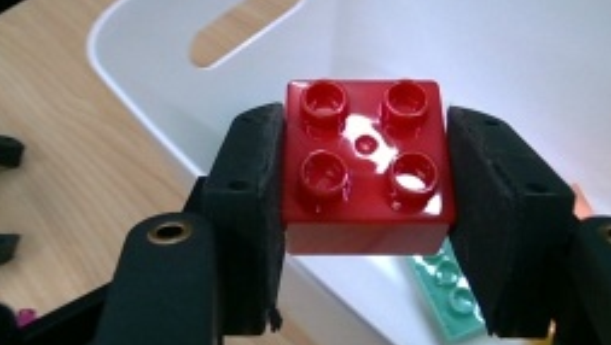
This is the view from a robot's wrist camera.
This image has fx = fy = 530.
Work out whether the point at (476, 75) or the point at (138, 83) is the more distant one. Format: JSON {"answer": "point at (476, 75)"}
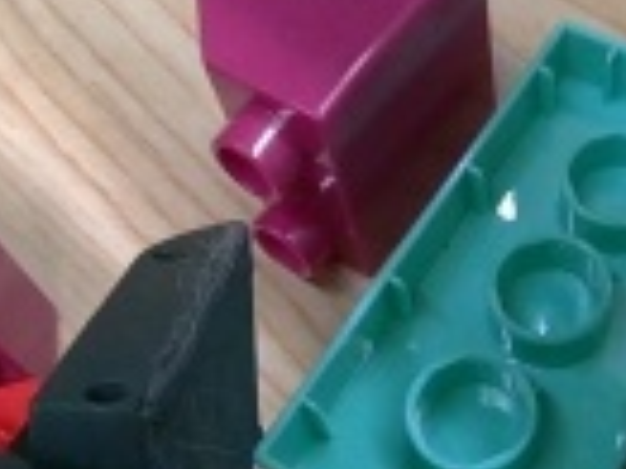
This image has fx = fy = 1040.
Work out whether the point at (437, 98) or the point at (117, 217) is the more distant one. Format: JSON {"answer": "point at (117, 217)"}
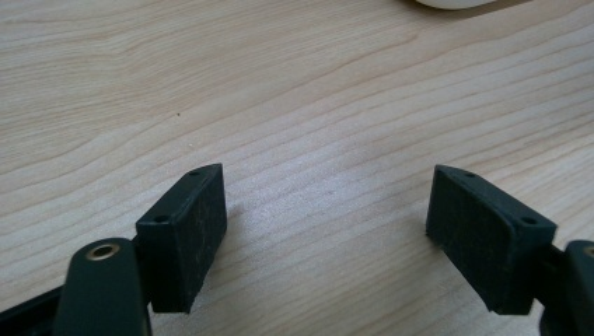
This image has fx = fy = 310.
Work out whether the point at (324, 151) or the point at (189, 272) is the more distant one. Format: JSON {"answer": "point at (324, 151)"}
